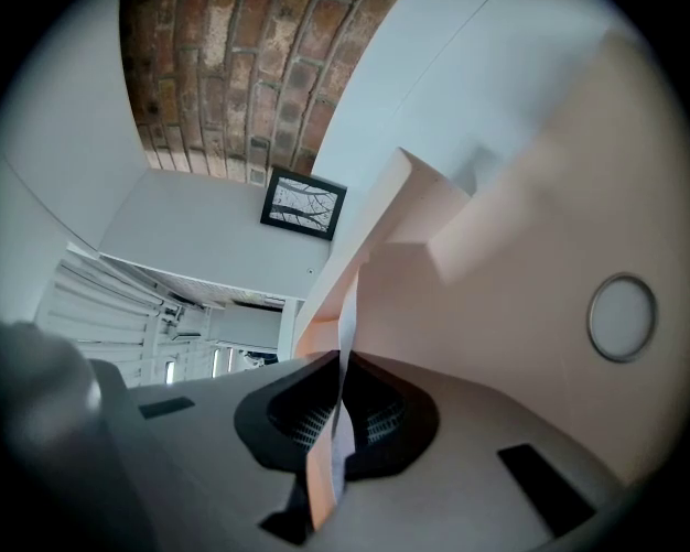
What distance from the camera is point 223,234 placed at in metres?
0.267

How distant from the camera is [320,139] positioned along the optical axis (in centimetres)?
29.1

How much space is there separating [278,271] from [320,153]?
0.232 metres

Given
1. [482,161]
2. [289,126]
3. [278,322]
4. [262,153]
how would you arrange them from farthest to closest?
[278,322], [262,153], [289,126], [482,161]

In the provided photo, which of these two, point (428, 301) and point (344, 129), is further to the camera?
point (344, 129)

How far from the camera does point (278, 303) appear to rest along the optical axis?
6.017ft

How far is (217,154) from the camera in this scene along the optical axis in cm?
29.6

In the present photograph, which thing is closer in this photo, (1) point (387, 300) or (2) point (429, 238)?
(2) point (429, 238)

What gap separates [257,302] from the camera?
1886mm

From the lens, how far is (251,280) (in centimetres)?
26.7

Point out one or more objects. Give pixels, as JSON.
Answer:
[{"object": "thin white sheet", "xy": [346, 336]}]

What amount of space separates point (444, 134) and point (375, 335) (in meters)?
0.187

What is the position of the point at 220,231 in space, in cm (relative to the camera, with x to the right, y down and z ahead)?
(-23.7, -8.3, 26.6)

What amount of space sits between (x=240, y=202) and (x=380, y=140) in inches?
11.73

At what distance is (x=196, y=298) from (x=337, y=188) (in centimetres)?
299.7

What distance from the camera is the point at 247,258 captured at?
275mm

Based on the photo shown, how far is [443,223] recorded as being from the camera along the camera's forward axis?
0.290 ft

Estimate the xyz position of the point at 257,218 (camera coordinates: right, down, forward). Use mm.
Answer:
(-180, -117, 306)
